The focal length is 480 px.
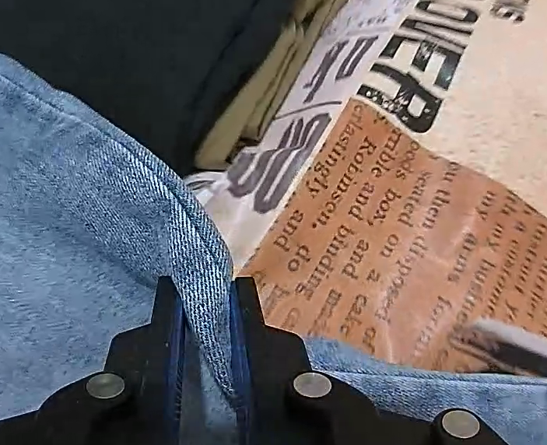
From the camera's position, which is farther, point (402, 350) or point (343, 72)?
point (343, 72)

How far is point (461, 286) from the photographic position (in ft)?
0.655

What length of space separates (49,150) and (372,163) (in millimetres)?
138

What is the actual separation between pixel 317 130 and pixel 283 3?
0.091 m

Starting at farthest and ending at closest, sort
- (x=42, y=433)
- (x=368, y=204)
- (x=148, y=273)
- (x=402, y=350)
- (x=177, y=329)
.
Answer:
(x=368, y=204)
(x=402, y=350)
(x=148, y=273)
(x=177, y=329)
(x=42, y=433)

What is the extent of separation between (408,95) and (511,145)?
0.060 m

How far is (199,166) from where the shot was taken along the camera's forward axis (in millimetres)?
228

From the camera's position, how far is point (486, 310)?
19.7 centimetres

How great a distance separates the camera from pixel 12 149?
15.6 cm

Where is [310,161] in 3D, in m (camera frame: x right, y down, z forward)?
(0.017, -0.027, 0.210)

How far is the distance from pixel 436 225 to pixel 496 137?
6.0cm

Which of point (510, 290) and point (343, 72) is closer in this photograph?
point (510, 290)

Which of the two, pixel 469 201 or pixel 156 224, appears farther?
pixel 469 201

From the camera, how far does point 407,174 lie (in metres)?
0.217

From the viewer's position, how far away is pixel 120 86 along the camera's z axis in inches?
9.02

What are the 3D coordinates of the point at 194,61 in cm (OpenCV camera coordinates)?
(-3.9, -8.1, 23.0)

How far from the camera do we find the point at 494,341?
0.193 meters

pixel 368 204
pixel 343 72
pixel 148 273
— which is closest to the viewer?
pixel 148 273

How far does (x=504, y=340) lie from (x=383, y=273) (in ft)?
0.217

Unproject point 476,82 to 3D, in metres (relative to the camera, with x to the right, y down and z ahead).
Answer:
(0.111, -0.071, 0.233)

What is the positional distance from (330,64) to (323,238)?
4.33 inches

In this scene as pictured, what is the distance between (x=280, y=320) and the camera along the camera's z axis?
0.617 feet

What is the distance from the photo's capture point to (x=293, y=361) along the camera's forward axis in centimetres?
9.1
